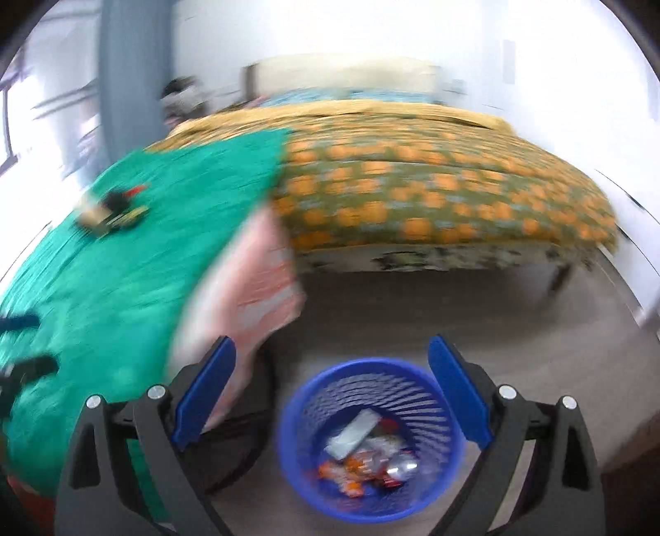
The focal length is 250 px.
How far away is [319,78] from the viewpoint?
1.716m

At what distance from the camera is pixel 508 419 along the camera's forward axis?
0.177ft

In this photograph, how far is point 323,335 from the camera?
2.344 feet

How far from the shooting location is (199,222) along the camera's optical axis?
0.930ft

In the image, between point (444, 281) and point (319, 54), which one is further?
point (319, 54)

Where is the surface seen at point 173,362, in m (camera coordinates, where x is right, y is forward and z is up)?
(-0.108, 0.144, -0.063)

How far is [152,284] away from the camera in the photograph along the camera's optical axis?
0.197 metres

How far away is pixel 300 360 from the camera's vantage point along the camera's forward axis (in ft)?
2.156

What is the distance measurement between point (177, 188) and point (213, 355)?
432 mm

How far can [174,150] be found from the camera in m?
0.672

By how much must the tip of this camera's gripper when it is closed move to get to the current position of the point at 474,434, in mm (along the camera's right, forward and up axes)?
(49, -65, -20)

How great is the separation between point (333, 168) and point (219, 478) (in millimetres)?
745

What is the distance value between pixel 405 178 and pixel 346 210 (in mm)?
144

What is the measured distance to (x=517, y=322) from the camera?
2.251ft

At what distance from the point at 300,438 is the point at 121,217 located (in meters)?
0.466

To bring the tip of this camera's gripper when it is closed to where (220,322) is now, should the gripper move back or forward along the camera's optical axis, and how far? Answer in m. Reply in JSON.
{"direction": "forward", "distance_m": 0.058}

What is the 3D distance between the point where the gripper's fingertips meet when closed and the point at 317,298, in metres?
0.696

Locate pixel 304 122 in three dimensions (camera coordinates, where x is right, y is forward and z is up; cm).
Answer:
(-9.5, 82.9, 56.3)

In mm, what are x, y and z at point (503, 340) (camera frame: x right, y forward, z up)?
(550, 646, -215)

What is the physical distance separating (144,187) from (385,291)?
2.505ft

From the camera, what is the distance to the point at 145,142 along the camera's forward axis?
137.6cm

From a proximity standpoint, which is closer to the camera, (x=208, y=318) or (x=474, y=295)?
(x=208, y=318)

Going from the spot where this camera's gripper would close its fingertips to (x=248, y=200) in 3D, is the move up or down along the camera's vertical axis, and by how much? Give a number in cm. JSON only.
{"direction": "up", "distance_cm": 13.3}

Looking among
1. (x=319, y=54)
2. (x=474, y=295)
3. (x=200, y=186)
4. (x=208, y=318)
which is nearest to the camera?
(x=208, y=318)

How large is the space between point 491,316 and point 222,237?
2.730 feet

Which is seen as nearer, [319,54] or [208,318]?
[208,318]

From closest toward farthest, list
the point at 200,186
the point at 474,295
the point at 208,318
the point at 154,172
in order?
the point at 208,318 < the point at 200,186 < the point at 154,172 < the point at 474,295
